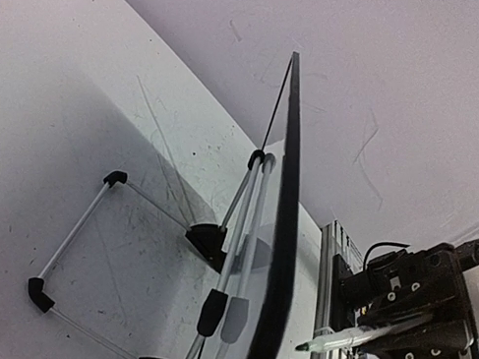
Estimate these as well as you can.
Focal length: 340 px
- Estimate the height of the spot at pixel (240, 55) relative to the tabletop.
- 0.085 metres
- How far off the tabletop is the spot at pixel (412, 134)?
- 0.268 metres
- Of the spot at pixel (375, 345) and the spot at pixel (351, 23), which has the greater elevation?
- The spot at pixel (351, 23)
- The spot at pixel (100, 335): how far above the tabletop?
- 0.000 metres
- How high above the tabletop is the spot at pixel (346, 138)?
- 0.148 metres
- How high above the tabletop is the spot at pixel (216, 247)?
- 0.022 metres
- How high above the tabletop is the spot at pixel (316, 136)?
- 0.102 metres
